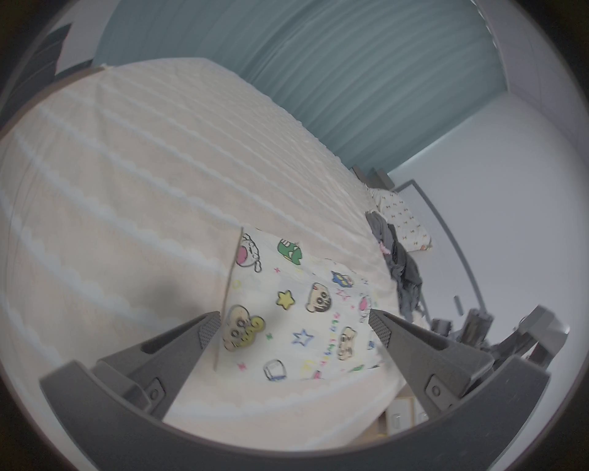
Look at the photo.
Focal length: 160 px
Q: Tell me if the spot at pixel <269, 159> is farther away than the spot at pixel <386, 137>. Reply YES or NO.
A: NO.
Q: The spot at pixel <175, 195> further away than the spot at pixel <205, 148>? Reply YES or NO.
A: NO.
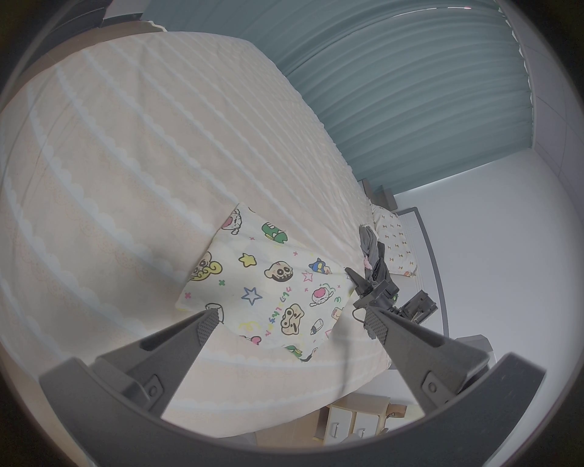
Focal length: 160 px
Q: Tell me if the spot at pixel <352, 230> is farther away than the spot at pixel <253, 198>. Reply YES or NO.
A: YES.
Q: The spot at pixel <174, 168> further away than the spot at pixel <315, 303>? Reply YES or NO.
A: NO.
